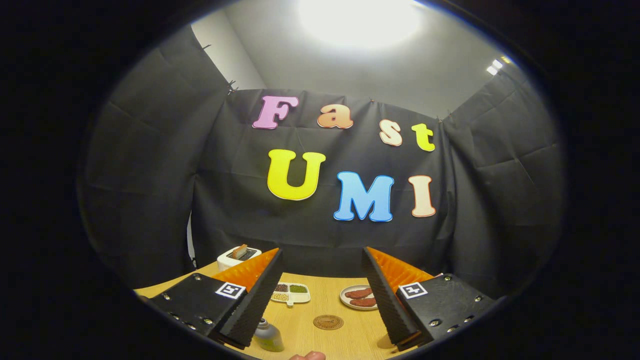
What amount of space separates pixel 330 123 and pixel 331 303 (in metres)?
1.121

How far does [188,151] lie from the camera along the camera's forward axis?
0.730 metres

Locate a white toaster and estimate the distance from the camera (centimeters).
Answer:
(239,256), 49.8 centimeters

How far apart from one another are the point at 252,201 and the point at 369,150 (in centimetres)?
76.9

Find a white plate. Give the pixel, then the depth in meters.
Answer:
(359, 297), 0.492 meters

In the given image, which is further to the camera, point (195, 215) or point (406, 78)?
point (406, 78)

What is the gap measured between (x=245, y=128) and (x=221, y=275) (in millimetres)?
1090

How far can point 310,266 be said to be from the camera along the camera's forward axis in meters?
0.769

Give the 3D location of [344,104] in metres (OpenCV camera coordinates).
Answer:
(0.142, -0.695, 1.061)

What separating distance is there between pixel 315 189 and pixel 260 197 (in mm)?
301

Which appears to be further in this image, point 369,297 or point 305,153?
point 305,153

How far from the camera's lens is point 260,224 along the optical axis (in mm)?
804

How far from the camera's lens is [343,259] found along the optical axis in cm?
79.2

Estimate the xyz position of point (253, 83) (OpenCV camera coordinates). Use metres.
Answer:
(-0.913, -1.519, 1.548)

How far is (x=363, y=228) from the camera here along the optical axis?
844mm

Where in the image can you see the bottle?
(267, 335)

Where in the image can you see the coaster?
(328, 322)

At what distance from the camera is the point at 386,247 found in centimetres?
82.5

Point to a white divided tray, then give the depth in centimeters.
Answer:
(291, 293), 50.4 centimeters

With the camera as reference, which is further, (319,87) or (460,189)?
(319,87)

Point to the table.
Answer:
(300, 335)

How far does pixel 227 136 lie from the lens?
90.4cm

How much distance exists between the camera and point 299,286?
1.870 ft
